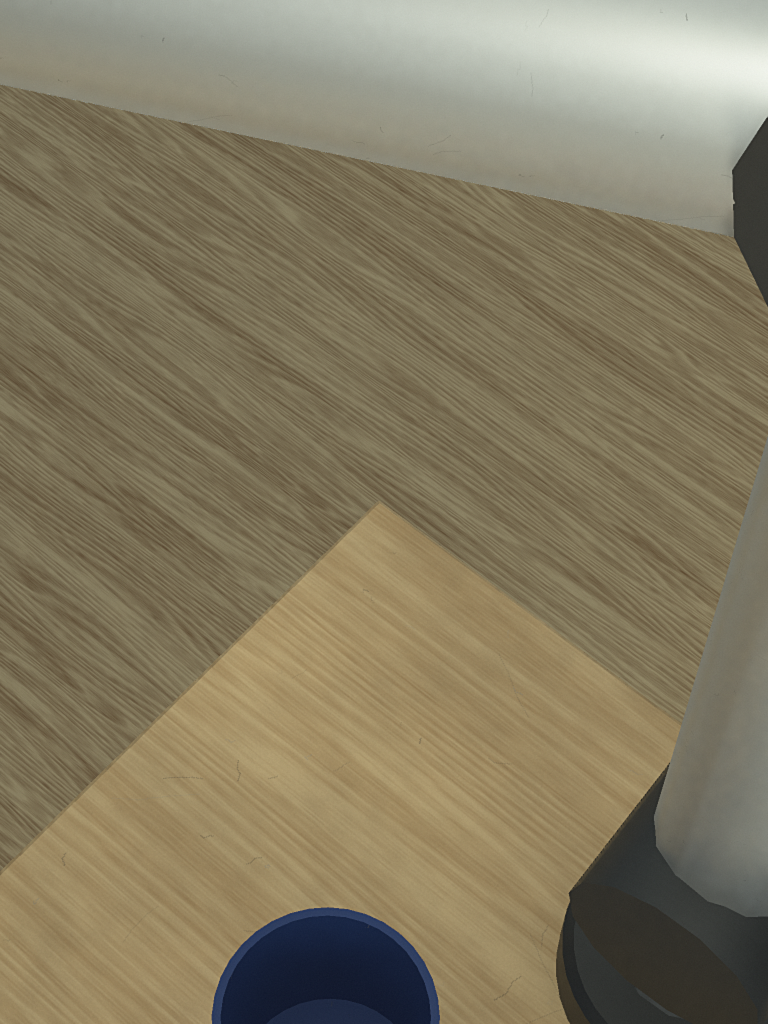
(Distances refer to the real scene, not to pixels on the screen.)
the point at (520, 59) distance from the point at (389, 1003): 45.7cm
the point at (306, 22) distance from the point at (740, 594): 19.5cm
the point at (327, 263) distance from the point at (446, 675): 129.2cm
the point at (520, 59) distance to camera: 37.0cm
